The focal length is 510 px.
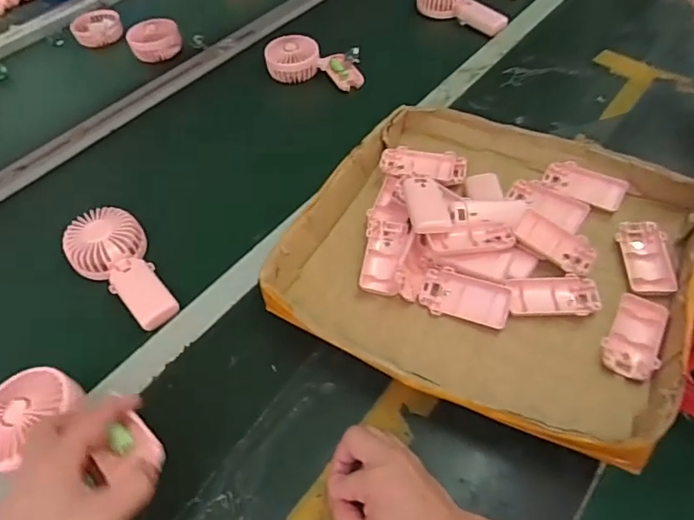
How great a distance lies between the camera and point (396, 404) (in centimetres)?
50.0

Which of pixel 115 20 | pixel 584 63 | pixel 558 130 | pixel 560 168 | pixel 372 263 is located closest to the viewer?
pixel 372 263

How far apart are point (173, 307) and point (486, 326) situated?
34.1cm

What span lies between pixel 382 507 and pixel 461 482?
9.2 cm

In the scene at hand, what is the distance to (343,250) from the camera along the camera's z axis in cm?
61.0

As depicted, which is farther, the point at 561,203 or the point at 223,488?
the point at 561,203

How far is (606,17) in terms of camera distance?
881 mm

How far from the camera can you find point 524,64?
816 millimetres

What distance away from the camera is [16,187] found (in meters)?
0.714

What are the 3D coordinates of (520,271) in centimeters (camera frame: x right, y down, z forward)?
(19.4, 1.3, 56.7)

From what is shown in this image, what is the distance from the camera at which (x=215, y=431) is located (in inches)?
19.73

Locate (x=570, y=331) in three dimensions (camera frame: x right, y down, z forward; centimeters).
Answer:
(23.0, 7.4, 52.1)

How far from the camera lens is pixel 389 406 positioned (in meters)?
0.499

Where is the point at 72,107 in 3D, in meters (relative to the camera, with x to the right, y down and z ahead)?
(-0.484, -0.269, 0.923)

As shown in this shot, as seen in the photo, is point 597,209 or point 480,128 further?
point 480,128

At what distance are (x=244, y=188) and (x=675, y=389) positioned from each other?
0.717 meters

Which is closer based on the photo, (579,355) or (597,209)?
(579,355)

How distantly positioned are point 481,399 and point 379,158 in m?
0.336

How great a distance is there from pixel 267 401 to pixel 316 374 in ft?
0.178

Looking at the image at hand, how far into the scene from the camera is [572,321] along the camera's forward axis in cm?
53.0

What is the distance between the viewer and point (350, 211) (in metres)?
0.645

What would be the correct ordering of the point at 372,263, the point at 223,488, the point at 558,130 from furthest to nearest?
the point at 558,130
the point at 372,263
the point at 223,488

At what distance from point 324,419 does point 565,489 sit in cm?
22.1
